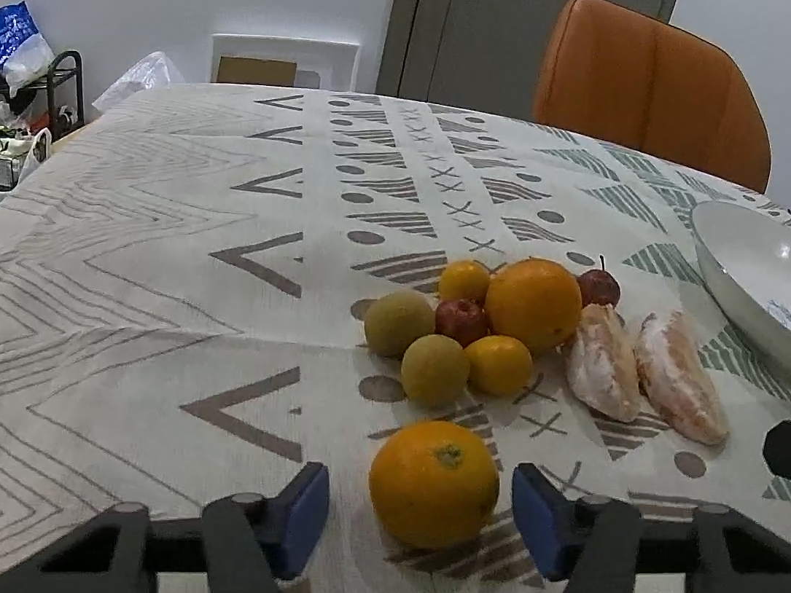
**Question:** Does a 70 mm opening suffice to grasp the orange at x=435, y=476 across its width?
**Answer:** yes

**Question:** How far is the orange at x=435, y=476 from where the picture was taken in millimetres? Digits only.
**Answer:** 145

